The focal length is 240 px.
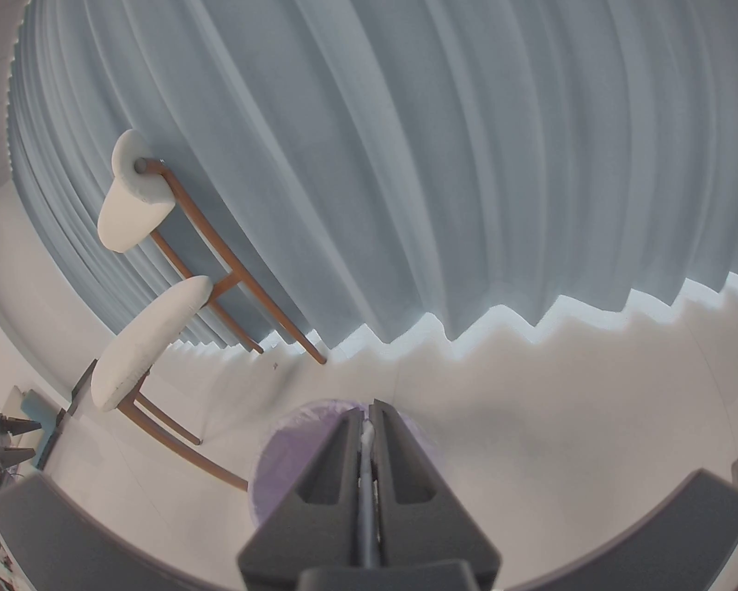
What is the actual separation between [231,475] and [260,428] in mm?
177

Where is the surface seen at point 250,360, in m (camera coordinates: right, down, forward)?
(-0.474, 0.263, 0.887)

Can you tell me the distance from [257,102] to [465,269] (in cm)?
51.3

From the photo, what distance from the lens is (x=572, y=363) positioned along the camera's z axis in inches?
17.24

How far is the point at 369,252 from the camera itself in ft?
1.712

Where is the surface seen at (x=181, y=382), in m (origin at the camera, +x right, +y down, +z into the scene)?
(-0.924, 0.432, 0.960)

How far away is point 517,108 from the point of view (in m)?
0.258

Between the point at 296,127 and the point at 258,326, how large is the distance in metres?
0.743

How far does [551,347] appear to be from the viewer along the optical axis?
0.493 m

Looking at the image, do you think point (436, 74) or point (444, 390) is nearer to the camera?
point (436, 74)

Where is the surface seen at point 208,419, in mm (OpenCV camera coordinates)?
(-581, 451, 715)

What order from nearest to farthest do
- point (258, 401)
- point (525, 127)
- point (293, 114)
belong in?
1. point (525, 127)
2. point (293, 114)
3. point (258, 401)

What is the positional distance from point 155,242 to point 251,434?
2.299 feet

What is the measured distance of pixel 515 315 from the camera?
604 millimetres

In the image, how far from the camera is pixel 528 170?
1.025 feet

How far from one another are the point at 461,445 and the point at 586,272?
0.482 metres

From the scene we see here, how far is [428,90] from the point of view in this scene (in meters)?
0.289

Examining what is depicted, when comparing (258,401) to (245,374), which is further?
(245,374)

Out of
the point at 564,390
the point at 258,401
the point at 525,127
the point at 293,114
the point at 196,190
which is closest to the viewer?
the point at 525,127

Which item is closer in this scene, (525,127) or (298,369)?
(525,127)

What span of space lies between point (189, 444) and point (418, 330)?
90.3cm

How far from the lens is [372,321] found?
61.4 centimetres

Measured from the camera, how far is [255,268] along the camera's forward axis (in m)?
0.626
